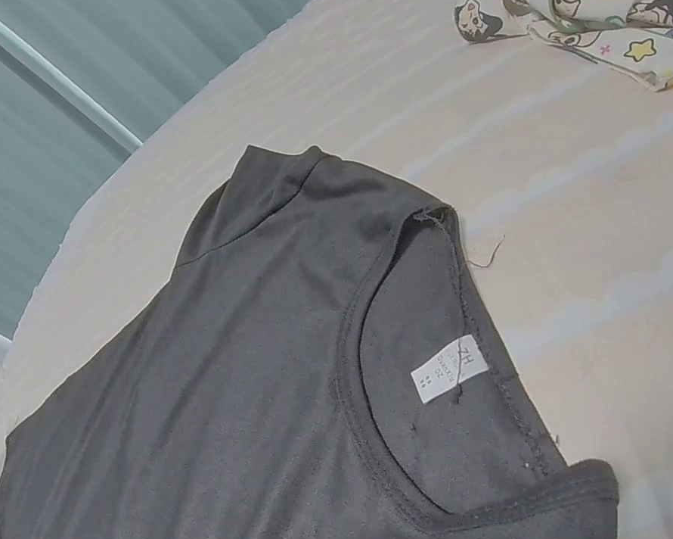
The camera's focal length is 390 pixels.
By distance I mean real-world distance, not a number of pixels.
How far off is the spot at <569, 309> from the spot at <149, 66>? around 160.6 cm
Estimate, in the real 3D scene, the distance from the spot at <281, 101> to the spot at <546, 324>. around 49.8 cm
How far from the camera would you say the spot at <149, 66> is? around 133.4 cm
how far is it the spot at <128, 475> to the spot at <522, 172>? around 32.0 cm
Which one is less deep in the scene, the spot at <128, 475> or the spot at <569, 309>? the spot at <569, 309>
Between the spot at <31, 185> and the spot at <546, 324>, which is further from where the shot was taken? the spot at <31, 185>
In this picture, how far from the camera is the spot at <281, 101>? around 55.2 cm
